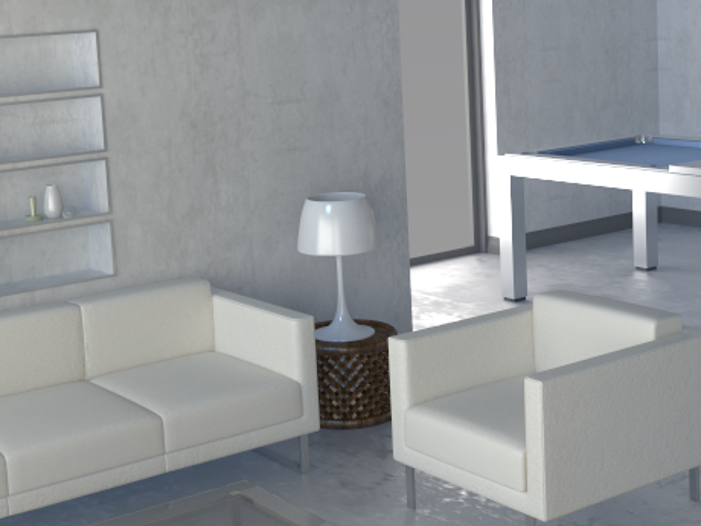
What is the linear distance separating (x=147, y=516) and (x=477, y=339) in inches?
51.5

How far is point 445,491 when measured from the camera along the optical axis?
4.85 m

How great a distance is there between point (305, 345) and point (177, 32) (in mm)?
1415

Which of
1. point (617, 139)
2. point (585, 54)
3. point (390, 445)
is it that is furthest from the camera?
point (585, 54)

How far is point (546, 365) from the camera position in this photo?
489 centimetres

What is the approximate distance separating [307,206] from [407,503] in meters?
1.39

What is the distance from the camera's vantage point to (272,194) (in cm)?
581

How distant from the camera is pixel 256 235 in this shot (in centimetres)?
579

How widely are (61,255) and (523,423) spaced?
2.14 m

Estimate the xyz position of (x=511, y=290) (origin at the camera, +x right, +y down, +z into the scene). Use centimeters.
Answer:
(89, 15, 757)

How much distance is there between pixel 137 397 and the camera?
4.87 m

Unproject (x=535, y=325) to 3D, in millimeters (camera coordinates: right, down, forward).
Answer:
(665, 223, 4903)

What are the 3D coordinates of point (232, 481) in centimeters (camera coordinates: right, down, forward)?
(-44, 80, 505)

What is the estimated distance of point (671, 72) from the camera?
372 inches

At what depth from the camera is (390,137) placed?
242 inches

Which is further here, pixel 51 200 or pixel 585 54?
pixel 585 54

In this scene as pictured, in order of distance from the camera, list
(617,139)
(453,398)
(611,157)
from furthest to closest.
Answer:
(617,139) → (611,157) → (453,398)

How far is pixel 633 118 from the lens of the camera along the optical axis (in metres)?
9.45

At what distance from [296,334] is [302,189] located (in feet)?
3.57

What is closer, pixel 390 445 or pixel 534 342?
pixel 534 342

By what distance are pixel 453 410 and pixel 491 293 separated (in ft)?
11.0

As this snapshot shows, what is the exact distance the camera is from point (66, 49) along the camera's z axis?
5387mm

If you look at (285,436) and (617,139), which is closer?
(285,436)
